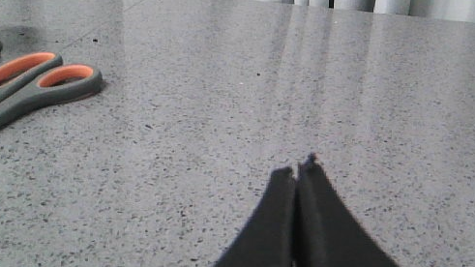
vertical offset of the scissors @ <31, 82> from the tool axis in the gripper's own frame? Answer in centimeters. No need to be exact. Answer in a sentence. Move the gripper 6 cm down.
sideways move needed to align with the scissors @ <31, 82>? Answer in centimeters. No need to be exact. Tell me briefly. Probably 19 cm to the left.
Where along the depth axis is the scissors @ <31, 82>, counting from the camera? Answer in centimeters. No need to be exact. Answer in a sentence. It's 34 cm away.
